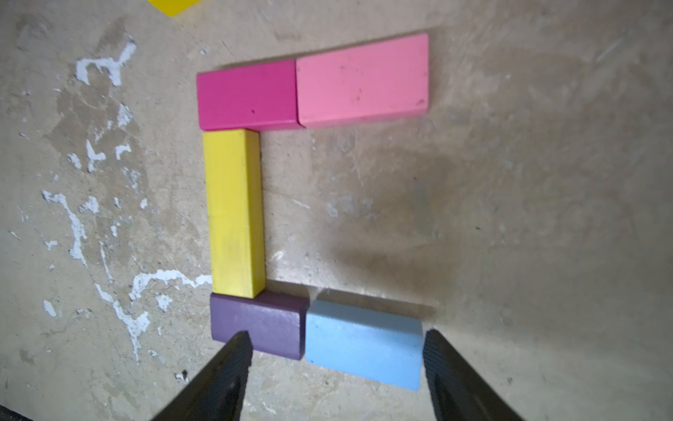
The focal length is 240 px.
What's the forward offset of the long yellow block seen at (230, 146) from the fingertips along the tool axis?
The long yellow block seen at (230, 146): 6.8 centimetres.

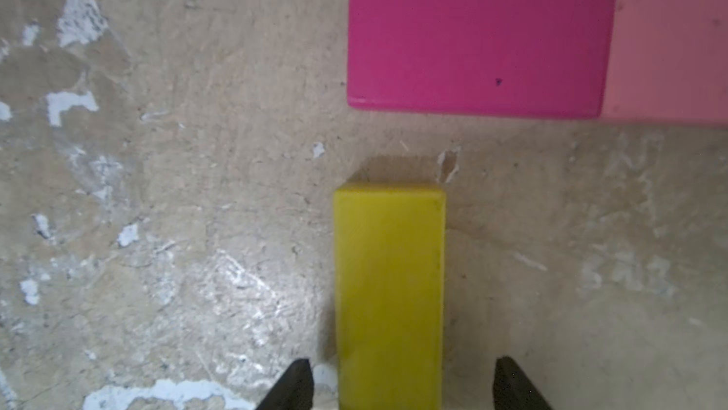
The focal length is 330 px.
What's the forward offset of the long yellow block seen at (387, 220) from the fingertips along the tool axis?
The long yellow block seen at (387, 220): 0.8 centimetres.

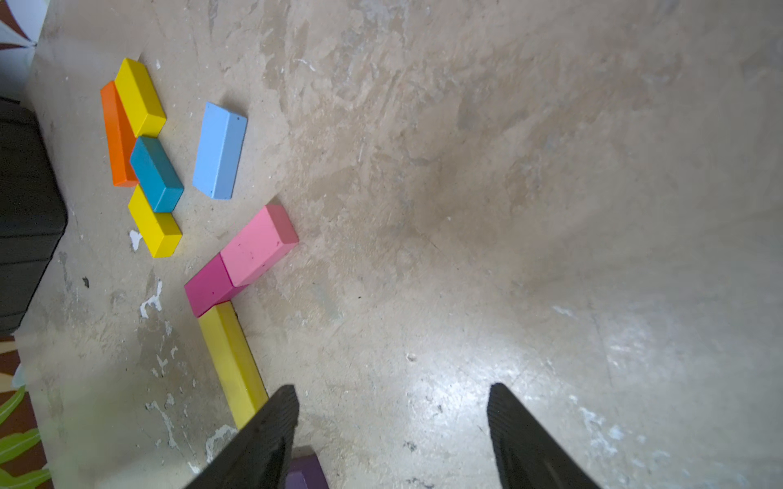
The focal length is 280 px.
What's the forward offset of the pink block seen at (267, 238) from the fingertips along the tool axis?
The pink block seen at (267, 238): 10.1 centimetres.

